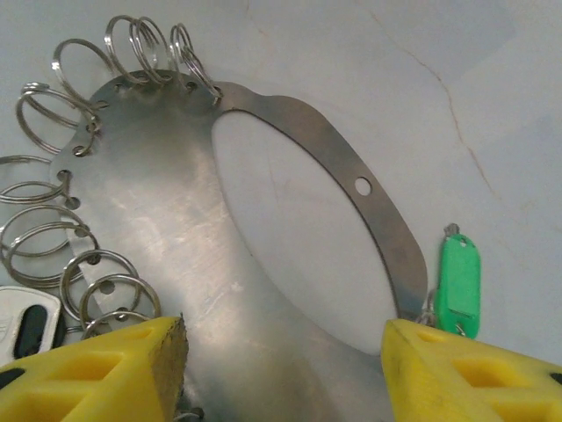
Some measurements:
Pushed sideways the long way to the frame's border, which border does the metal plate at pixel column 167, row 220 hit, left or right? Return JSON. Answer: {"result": "right"}
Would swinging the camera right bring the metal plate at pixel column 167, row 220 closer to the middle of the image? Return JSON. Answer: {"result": "no"}
